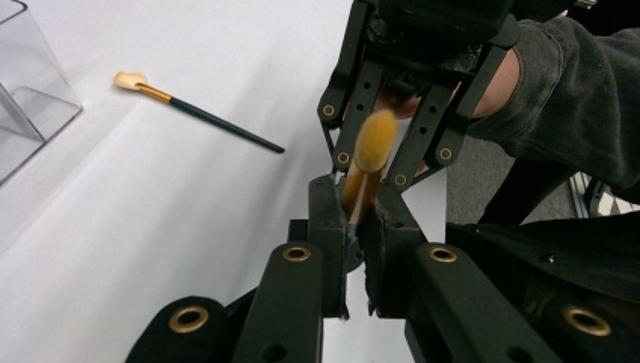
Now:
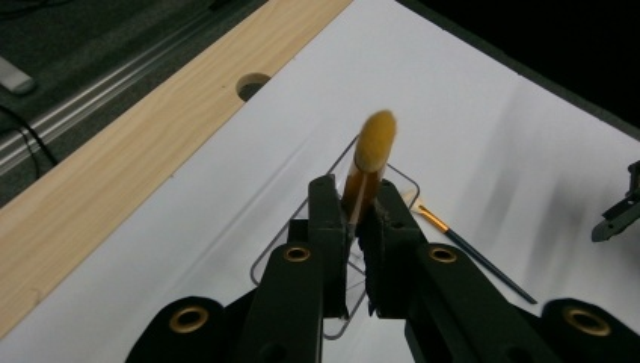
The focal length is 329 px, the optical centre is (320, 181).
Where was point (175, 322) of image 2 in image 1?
on the gripper
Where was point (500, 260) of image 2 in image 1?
[242, 120]
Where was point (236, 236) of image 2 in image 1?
out of view
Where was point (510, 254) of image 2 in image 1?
[256, 113]
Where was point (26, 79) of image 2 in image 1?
out of view
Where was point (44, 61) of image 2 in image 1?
out of view
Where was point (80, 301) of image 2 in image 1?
out of view
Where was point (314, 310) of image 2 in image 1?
on the gripper
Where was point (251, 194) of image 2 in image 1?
out of view
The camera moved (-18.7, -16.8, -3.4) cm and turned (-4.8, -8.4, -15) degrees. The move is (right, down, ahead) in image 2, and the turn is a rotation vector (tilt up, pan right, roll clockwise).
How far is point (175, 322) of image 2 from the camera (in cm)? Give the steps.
In image 1: it moves with the camera, so can't triangulate
Depth ≈ 5.6 cm
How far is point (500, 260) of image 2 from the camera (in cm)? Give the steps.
In image 1: (242, 120)
Lens distortion: small
Without the rotation = (242, 120) rotated by (4.8, 8.4, 15) degrees = (312, 81)
Shift in x = 312 - 500 = -188 px
Pixels from centre = 312 - 320 = -8 px
Depth = (focal length * move right - pixels from centre * move ahead) / shift = (329 * (-18.7) - (-8) * (-3.4)) / (-188) = (-6152.3 - 27.2) / (-188) = -6179.5 / (-188) = 32.9 cm
